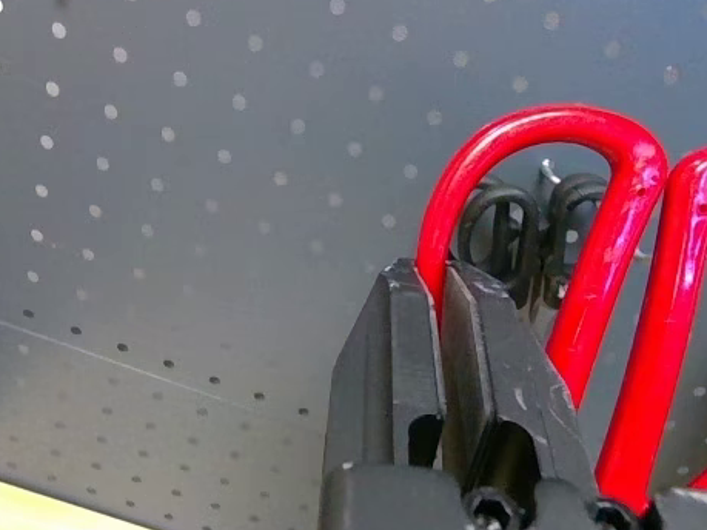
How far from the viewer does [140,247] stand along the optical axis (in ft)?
0.89

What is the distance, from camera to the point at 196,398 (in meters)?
0.31

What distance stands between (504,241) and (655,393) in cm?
11.3

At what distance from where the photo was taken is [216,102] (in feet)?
0.76

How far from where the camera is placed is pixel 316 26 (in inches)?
8.40

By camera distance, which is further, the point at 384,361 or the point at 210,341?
the point at 210,341

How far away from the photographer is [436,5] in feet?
0.67

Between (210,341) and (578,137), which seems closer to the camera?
(578,137)

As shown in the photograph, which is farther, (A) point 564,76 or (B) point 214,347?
(B) point 214,347

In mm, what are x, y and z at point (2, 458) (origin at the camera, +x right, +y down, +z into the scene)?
(-195, 107, 353)

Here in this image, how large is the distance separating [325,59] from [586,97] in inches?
3.70

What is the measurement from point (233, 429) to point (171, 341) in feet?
0.19

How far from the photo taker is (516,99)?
215mm

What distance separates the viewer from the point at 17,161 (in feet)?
0.85

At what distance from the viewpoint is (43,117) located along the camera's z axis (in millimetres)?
247

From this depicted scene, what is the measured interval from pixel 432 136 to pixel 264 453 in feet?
0.62

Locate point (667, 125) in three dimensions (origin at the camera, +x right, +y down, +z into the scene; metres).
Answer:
(0.113, -0.050, 0.212)

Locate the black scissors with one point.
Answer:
(524, 230)
